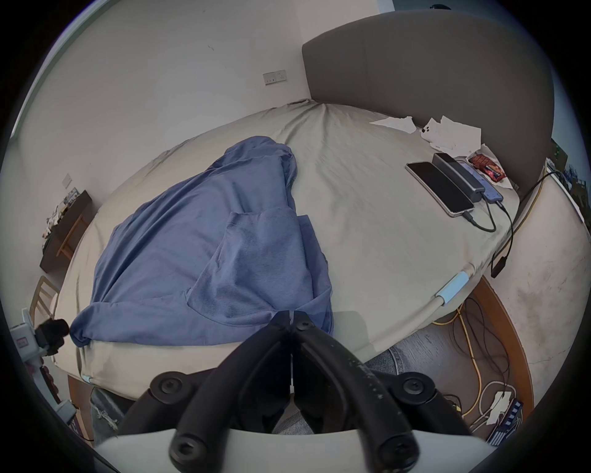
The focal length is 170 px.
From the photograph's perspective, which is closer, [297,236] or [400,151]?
[297,236]

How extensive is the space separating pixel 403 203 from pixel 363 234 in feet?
0.33

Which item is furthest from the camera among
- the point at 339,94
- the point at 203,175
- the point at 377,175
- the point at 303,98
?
the point at 303,98

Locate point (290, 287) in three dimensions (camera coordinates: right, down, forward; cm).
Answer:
(-0.5, 4.9, 16.7)

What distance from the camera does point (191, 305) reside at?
0.18m

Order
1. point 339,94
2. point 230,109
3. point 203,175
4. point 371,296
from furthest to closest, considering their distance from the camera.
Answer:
point 230,109, point 339,94, point 203,175, point 371,296

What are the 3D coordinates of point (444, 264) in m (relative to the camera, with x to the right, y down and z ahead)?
(0.187, 0.035, 0.166)

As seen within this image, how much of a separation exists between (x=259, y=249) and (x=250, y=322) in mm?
79

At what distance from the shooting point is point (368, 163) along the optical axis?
331mm

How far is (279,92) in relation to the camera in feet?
3.47

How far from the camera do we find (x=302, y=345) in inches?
2.82

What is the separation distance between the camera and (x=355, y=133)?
1.508 feet

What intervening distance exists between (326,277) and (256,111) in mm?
1417

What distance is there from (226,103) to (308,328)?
4.850 feet

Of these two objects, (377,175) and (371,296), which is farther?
(377,175)

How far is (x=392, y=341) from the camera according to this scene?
12.9 centimetres

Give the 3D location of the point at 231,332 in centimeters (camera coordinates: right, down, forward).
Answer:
(-6.7, 9.9, 15.6)

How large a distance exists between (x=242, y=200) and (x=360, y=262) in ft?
0.75

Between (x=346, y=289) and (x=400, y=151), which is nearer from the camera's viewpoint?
(x=346, y=289)

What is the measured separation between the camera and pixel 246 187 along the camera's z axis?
1.102 ft

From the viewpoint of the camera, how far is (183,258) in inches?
9.71

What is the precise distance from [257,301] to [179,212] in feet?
1.02

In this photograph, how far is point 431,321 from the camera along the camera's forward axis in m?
0.14
